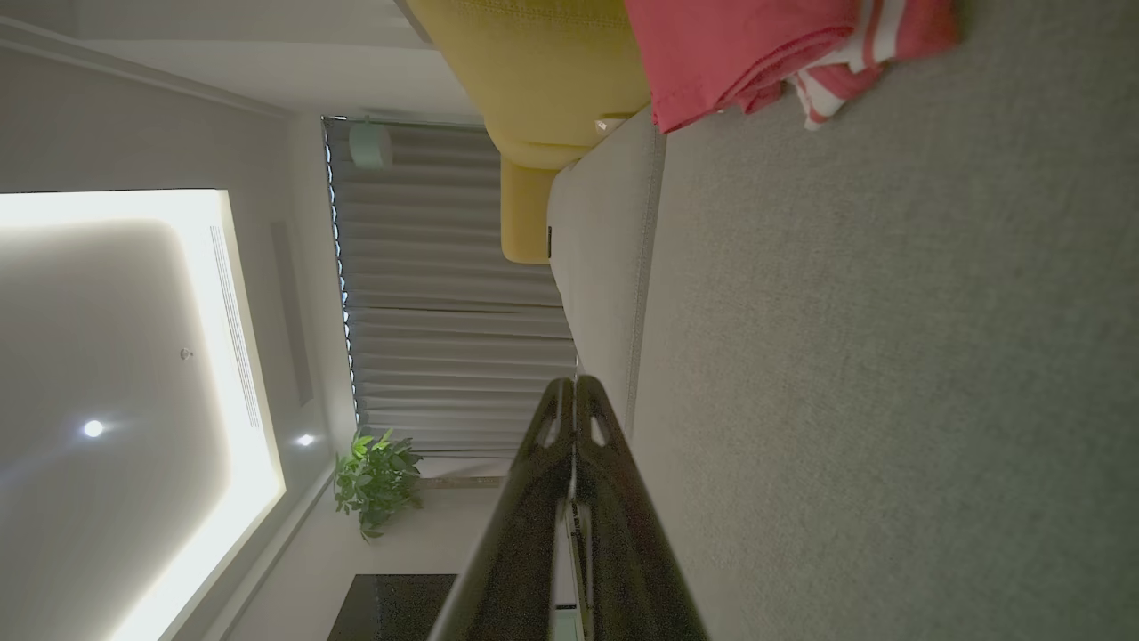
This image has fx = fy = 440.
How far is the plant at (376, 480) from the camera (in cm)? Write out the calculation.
True size ≈ 72.5 cm
Endpoints: (336, 509), (415, 454)
Size in pixels = √((415 − 336)² + (509 − 454)²) = 96 px
Distance = focal length × true size ÷ size in pixels = 440 × 72.5 ÷ 96 = 332.3 cm
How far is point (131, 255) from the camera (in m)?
2.067
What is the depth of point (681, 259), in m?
0.318
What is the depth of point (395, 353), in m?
4.032
